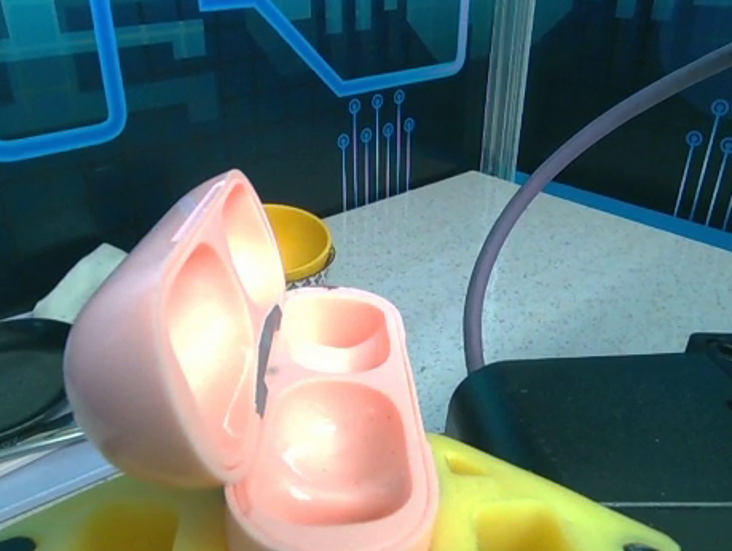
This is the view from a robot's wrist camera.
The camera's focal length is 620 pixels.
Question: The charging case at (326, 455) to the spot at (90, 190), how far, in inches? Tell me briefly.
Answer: Looks like 21.8 inches.

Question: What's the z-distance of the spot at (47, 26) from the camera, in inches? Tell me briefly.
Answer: Roughly 18.9 inches.

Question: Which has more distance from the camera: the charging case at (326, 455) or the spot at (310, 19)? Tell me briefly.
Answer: The spot at (310, 19) is the more distant one.

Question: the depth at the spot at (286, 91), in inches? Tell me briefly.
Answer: It's 26.0 inches away.

